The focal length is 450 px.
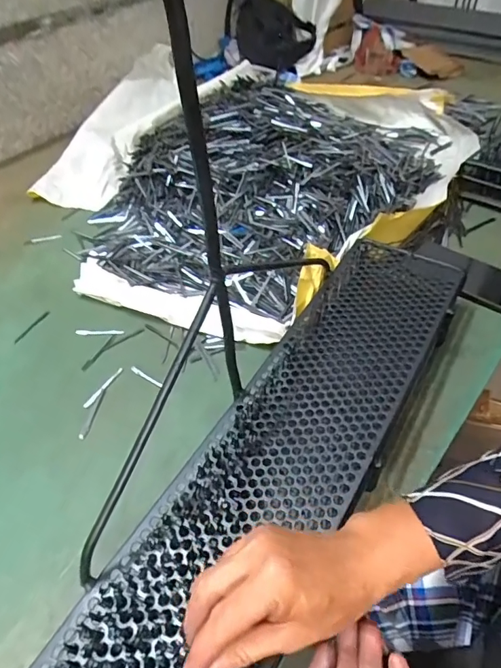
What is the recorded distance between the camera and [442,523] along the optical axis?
11.83 inches

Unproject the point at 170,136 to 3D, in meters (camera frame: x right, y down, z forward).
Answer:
(-0.160, -0.394, 0.893)

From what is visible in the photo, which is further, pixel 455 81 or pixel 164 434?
pixel 455 81

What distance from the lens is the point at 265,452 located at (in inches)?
16.21

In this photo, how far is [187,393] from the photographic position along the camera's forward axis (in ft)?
1.790

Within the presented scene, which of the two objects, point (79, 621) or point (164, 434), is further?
point (164, 434)

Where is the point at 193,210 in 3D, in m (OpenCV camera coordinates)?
(-0.099, -0.215, 0.780)

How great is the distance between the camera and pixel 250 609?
10.16 inches

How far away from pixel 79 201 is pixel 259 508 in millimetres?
723

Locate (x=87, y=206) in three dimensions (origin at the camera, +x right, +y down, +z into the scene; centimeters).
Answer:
(-31.2, -24.4, 86.0)

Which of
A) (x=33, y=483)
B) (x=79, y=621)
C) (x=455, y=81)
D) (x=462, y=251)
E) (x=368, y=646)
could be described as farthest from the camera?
(x=455, y=81)

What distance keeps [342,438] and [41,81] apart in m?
1.100

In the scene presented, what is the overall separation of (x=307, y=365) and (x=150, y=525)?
218 mm

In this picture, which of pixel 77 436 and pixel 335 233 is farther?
pixel 335 233

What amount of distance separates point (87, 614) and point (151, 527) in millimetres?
72

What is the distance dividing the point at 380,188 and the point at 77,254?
20.78 inches

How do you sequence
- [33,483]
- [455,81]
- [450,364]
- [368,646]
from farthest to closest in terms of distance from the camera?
1. [455,81]
2. [450,364]
3. [33,483]
4. [368,646]

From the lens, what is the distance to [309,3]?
123.0cm

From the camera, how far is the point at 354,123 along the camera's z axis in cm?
98.9

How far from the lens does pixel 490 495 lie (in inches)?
11.98

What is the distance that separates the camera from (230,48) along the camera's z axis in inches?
52.90

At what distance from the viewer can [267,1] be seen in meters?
1.289

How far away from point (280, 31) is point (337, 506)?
54.04 inches
